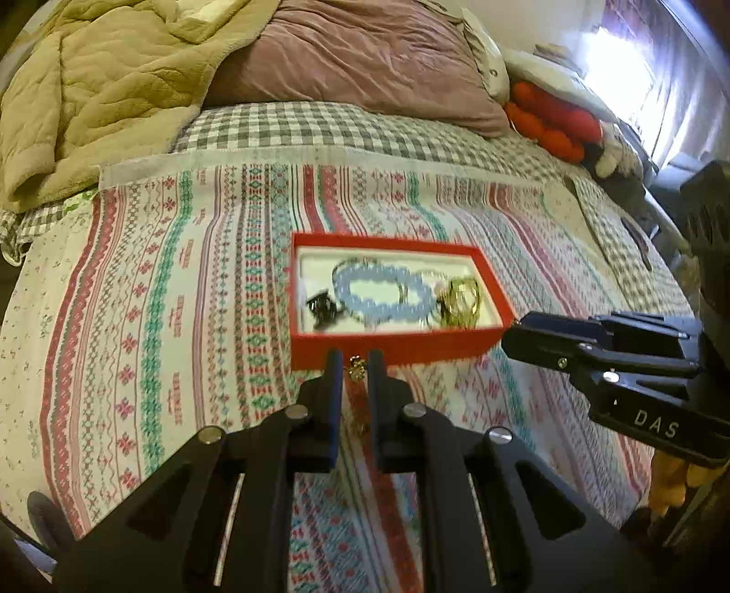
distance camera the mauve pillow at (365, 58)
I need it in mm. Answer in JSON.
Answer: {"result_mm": 469}
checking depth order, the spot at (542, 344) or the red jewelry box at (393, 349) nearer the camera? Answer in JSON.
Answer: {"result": "spot at (542, 344)"}
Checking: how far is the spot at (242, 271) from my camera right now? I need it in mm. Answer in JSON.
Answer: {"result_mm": 246}
